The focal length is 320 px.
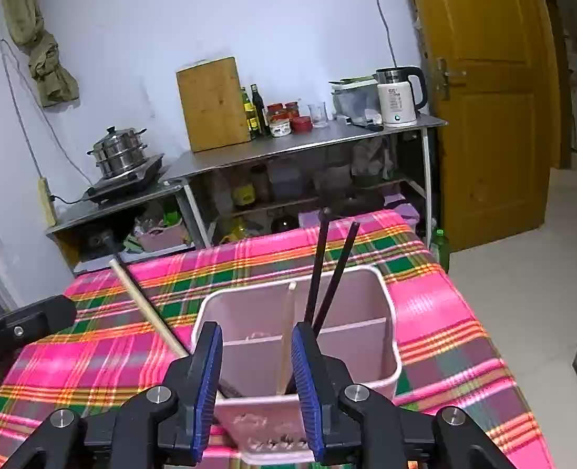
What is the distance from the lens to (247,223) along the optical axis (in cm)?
173.5

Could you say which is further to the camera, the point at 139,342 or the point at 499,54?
the point at 499,54

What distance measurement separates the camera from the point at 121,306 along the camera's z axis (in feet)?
1.74

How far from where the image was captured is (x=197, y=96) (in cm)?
148.1

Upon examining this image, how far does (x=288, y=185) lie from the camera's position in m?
1.61

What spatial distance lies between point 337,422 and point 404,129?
1284 mm

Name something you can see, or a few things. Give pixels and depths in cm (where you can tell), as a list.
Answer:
- wooden chopstick [286, 336]
- pink divided utensil holder [382, 320]: 23.1 cm

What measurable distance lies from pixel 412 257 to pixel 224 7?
1.53 meters

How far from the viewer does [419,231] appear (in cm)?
147.0

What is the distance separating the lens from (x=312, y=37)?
55.83 inches

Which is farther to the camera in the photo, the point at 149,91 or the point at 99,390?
the point at 149,91

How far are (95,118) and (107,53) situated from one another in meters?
0.38

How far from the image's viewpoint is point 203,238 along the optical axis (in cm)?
137.7

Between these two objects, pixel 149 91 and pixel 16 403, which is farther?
pixel 149 91

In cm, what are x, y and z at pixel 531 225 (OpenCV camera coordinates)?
(151.2, -8.1, 158.4)

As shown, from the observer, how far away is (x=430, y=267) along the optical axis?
45.4 cm

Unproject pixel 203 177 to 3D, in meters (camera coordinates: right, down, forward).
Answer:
(-0.404, -0.273, 1.496)

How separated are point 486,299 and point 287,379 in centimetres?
135.4
